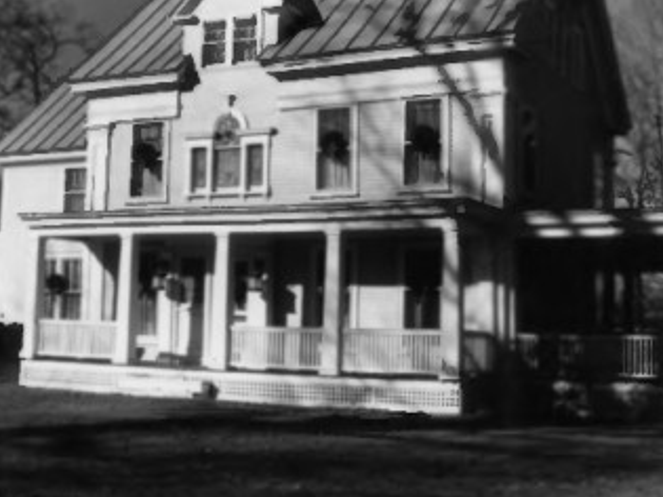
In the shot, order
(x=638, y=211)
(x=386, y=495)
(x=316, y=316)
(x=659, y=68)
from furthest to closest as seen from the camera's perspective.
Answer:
(x=316, y=316)
(x=638, y=211)
(x=659, y=68)
(x=386, y=495)

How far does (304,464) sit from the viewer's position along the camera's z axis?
24.2 ft

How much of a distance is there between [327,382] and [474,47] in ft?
12.4

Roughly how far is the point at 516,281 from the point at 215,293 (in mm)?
3346

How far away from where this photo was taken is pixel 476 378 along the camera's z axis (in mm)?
10949

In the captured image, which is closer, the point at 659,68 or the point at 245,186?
the point at 659,68

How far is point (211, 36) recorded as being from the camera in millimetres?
12378

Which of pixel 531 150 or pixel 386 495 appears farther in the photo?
pixel 531 150

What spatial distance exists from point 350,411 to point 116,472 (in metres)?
3.99

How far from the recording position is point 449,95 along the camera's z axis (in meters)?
11.4

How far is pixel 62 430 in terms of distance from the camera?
27.4ft

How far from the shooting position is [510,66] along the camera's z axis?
11134 mm

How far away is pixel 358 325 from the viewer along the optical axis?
12211 millimetres

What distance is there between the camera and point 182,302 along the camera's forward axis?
43.2 ft

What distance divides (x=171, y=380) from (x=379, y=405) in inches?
98.2

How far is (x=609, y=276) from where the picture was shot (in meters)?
13.2

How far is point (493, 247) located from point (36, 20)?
6.12 meters

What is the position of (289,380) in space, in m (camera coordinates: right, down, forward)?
(-0.45, 1.39, 11.10)

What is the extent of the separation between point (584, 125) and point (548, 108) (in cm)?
137

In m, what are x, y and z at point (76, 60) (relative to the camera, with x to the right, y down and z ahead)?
(-2.30, -1.70, 9.22)

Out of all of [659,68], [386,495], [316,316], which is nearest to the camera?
[386,495]

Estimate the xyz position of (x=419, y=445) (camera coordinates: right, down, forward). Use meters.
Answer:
(0.69, 1.55, 8.43)

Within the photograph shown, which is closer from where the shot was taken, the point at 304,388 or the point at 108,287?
the point at 304,388
